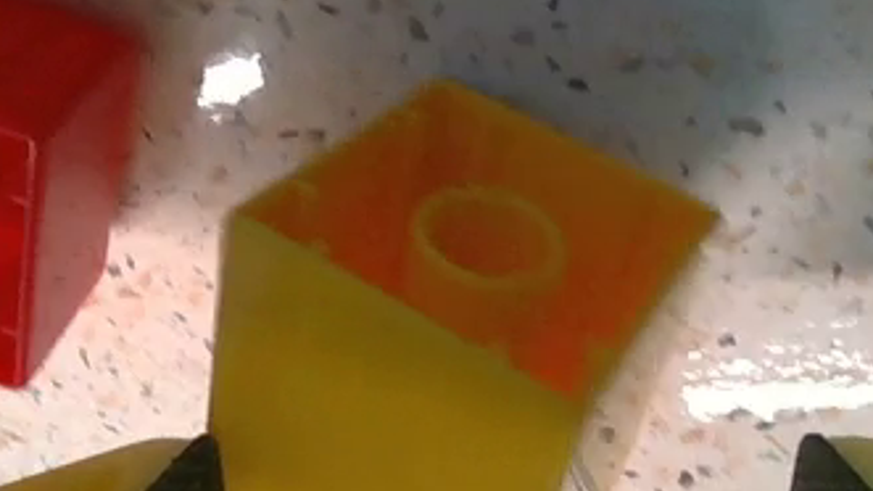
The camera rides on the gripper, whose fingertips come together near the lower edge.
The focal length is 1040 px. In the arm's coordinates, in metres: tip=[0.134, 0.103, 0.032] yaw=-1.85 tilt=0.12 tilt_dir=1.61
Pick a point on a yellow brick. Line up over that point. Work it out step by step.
Yellow brick: at (410, 465)
Where the gripper would land: (507, 489)
Gap right in the picture ≈ -0.008 m
Gap up in the picture ≈ 0.008 m
Picture right, in the arm's axes = (cos(yaw), sin(yaw)) = (cos(-1.85), sin(-1.85)) = (-0.276, -0.961)
Picture up, in the arm's axes = (-sin(yaw), cos(yaw)) = (0.961, -0.276)
Move = gap right × picture right + gap up × picture up = -0.008 × (-0.276, -0.961) + 0.008 × (0.961, -0.276) = (0.010, 0.005) m
New position = tip + move = (0.134, 0.103) + (0.010, 0.005) = (0.144, 0.108) m
Length of the move = √(0.010² + 0.005²) = 0.011 m
Already lined up (within 0.02 m)? 0.011 < 0.02, so yes
